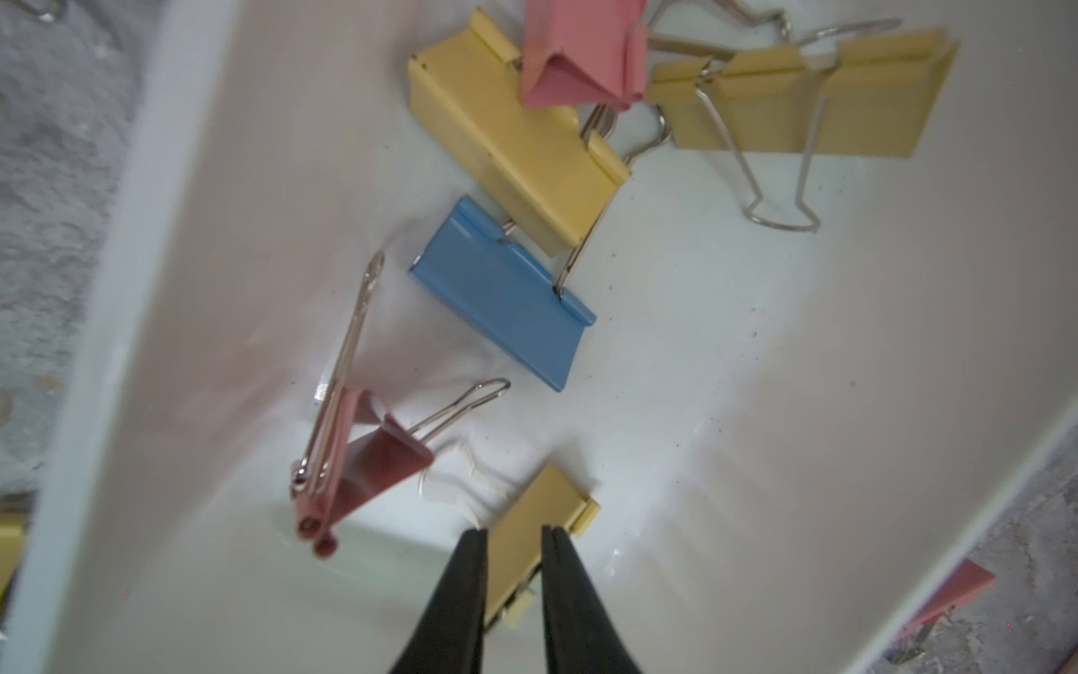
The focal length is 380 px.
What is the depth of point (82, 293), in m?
0.097
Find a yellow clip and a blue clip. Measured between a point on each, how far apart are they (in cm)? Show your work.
Yellow clip: at (537, 514), depth ≈ 13.1 cm
Blue clip: at (502, 292), depth ≈ 10.2 cm
Offset in the image plane ≈ 7.0 cm
Depth offset = 13.1 - 10.2 = 2.9 cm
Distance = √(offset in the image plane² + depth offset²) = √(7.0² + 2.9²) = 7.6 cm
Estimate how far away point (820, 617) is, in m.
0.100
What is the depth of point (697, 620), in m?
0.125
